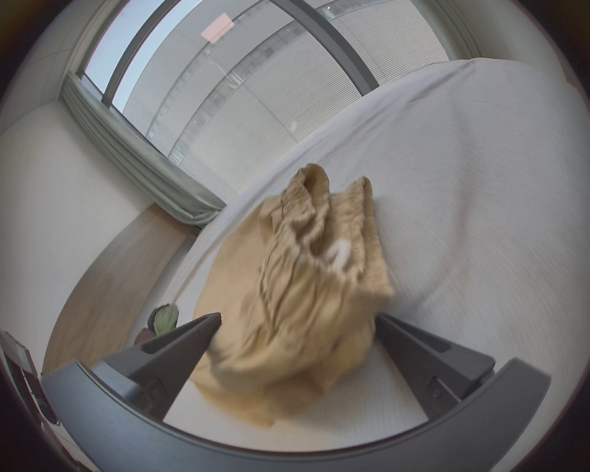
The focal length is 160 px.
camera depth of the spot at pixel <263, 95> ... 79.3 cm
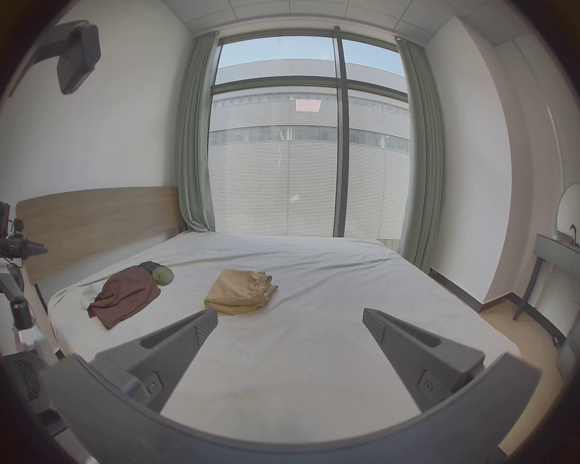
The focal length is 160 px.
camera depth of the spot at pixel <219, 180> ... 152.4 cm
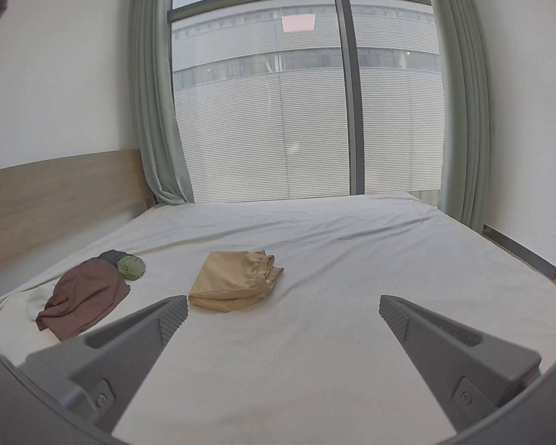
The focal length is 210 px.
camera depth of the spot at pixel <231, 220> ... 114.8 cm
